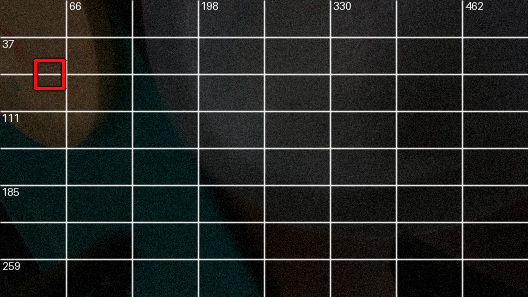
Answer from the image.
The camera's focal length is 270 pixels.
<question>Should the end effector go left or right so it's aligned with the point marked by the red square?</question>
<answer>left</answer>
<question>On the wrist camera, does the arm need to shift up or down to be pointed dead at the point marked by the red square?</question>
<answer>up</answer>
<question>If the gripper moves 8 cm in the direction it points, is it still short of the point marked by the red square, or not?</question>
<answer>yes</answer>
